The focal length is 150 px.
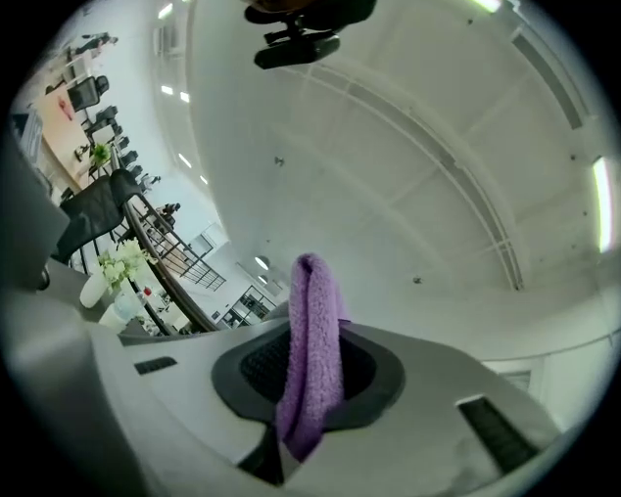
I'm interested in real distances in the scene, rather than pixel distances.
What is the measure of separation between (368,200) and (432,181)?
104.1 centimetres

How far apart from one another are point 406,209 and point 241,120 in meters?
3.061

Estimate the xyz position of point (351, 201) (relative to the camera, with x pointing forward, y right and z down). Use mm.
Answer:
(2535, 738, -860)

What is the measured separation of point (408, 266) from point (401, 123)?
2.579m

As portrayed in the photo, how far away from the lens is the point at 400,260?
9.106 feet

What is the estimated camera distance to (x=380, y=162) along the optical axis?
5.920 feet

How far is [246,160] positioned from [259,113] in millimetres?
934

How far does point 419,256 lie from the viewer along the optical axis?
2452mm

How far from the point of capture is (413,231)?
2.231 m

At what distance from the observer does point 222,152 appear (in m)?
2.090

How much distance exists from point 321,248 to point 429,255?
98.35 inches

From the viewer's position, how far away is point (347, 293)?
451.5cm

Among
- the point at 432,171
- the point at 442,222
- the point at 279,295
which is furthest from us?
the point at 279,295

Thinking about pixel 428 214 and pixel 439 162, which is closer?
pixel 439 162

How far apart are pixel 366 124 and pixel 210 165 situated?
2.689m

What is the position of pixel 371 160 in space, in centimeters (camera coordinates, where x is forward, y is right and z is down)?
(185.8, 89.7, -127.7)

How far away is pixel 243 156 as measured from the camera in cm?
239.3

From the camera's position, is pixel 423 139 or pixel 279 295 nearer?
pixel 423 139

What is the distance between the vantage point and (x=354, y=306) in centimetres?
470.4

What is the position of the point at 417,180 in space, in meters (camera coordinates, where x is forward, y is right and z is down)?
(1.659, 1.494, -0.936)

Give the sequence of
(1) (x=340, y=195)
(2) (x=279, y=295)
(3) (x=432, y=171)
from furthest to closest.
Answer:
(2) (x=279, y=295) → (1) (x=340, y=195) → (3) (x=432, y=171)

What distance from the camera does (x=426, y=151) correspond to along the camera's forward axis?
1263 millimetres
